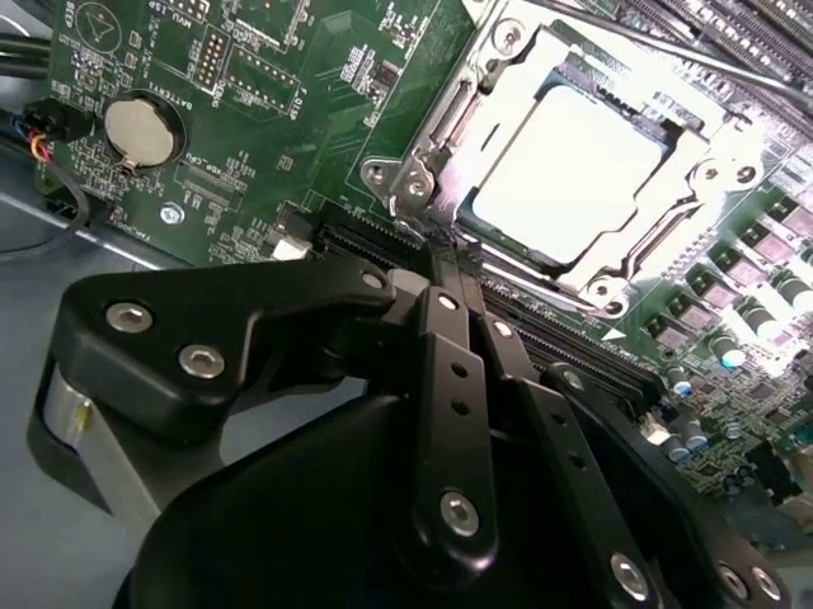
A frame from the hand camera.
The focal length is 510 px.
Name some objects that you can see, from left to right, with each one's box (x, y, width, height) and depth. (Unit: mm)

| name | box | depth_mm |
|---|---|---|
| black cable | [0, 137, 91, 127] | 150 |
| green circuit board | [51, 0, 423, 265] | 144 |
| black memory slot | [314, 207, 348, 209] | 161 |
| cylindrical capacitor | [661, 435, 29, 28] | 202 |
| cylindrical capacitor | [666, 367, 28, 30] | 182 |
| cylindrical capacitor | [678, 420, 31, 32] | 197 |
| cylindrical capacitor | [709, 336, 38, 33] | 174 |
| cylindrical capacitor | [722, 475, 19, 21] | 221 |
| cylindrical capacitor | [723, 421, 20, 19] | 202 |
| cylindrical capacitor | [737, 466, 19, 21] | 216 |
| cylindrical capacitor | [742, 306, 39, 34] | 166 |
| cylindrical capacitor | [777, 277, 36, 36] | 160 |

